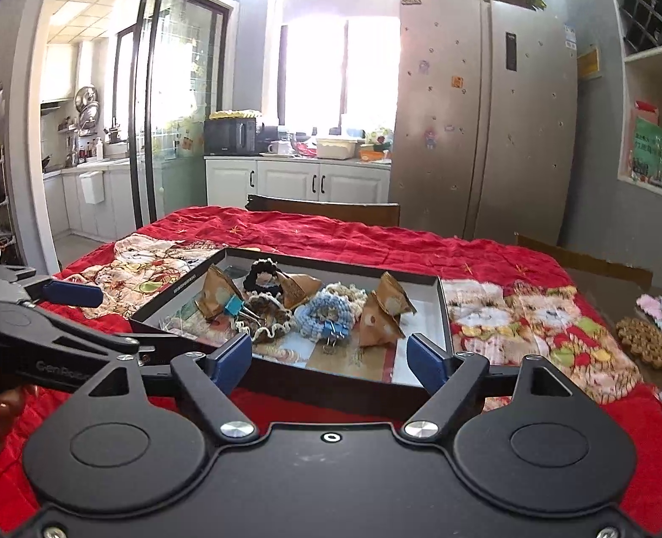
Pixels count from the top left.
How far does the surface at x=396, y=129 lie from the point of view of this shot? Answer in a sentence. Along the camera's viewing axis, the surface at x=396, y=129 is 1.34 meters out.
1.4 meters: is the surface at x=167, y=193 farther than that from the camera? True or false? true
Which one is more in the foreground, the surface at x=405, y=244 or the surface at x=267, y=130? Answer in a sentence. Between the surface at x=405, y=244 and the surface at x=267, y=130, the lens is nearest to the surface at x=405, y=244.
Checking: how far is the surface at x=396, y=129 from the surface at x=405, y=244? Answer in a sentence. The estimated distance from the surface at x=405, y=244 to the surface at x=396, y=129 is 0.96 meters.
As seen in the photo, which lies farther from the camera: the surface at x=109, y=108 or the surface at x=495, y=65? Answer in a sentence. Depth comparison of the surface at x=109, y=108 and the surface at x=495, y=65: the farther is the surface at x=109, y=108.
